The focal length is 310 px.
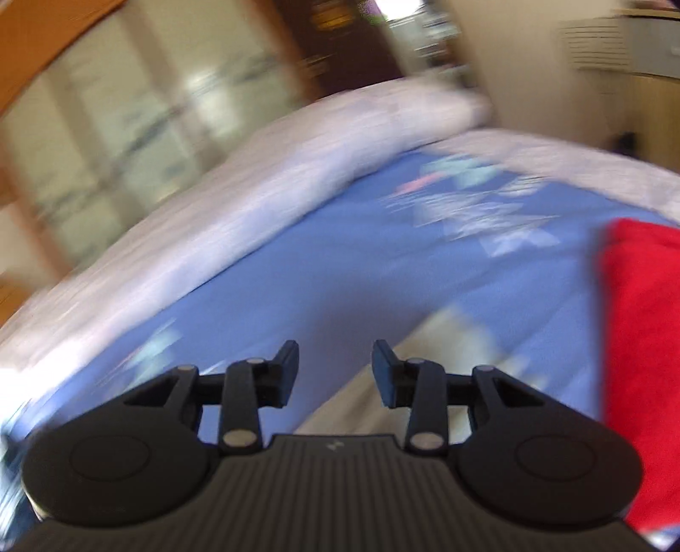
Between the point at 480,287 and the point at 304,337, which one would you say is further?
the point at 304,337

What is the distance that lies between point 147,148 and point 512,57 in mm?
2189

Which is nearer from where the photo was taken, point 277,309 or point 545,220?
point 545,220

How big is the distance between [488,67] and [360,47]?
3.442 ft

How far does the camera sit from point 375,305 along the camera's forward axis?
0.33 m

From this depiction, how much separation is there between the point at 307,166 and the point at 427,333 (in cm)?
46.6

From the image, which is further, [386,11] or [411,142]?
[386,11]

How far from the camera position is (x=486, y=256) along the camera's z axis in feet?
0.97

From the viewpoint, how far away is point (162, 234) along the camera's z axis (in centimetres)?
82.9

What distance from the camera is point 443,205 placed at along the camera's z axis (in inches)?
16.14

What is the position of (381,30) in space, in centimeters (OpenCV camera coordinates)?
(39.5, -190.0, 195.2)

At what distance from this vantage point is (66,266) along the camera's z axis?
1698mm

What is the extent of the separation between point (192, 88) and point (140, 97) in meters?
0.36

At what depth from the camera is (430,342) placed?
25.0cm

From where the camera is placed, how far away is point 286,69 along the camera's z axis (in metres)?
1.74

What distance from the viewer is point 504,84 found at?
4.263 ft

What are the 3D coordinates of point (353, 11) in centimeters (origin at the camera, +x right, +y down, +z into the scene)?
(17.2, -199.0, 181.5)

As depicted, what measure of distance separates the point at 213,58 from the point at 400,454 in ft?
7.22

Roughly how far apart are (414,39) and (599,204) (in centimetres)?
270.1

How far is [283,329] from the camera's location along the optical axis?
1.199 feet

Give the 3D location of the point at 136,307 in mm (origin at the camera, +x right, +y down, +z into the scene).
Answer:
(-430, 78, 606)

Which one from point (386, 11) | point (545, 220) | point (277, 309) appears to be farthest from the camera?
point (386, 11)

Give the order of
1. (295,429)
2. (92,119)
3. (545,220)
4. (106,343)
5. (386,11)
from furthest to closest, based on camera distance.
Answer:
1. (386,11)
2. (92,119)
3. (106,343)
4. (545,220)
5. (295,429)
